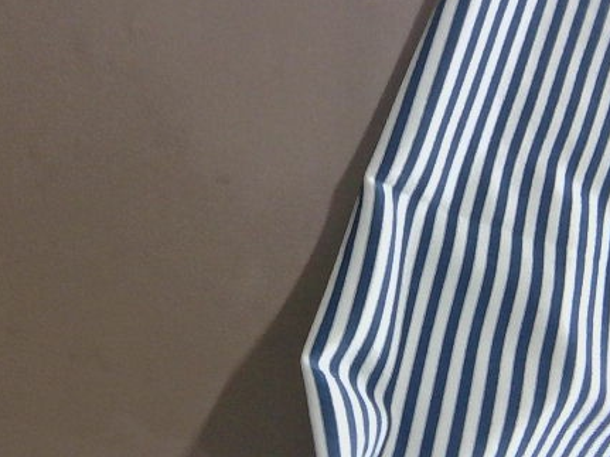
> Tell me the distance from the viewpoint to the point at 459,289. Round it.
0.18 m, roughly.
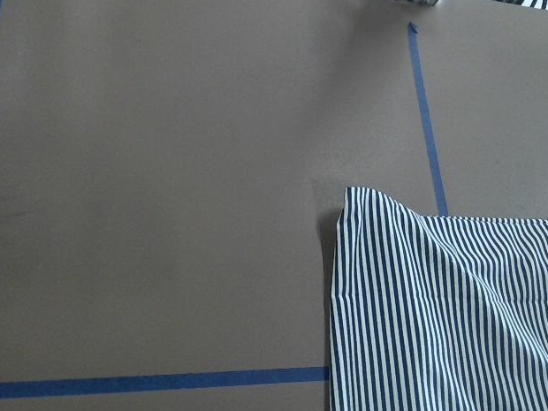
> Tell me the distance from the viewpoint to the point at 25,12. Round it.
0.35 m, roughly.
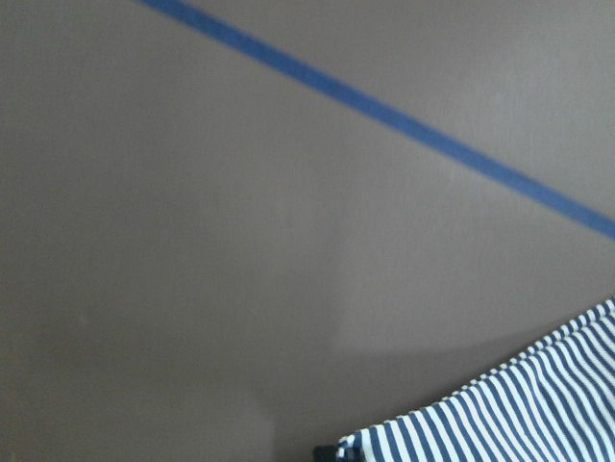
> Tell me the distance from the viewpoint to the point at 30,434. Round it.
0.18 m, roughly.
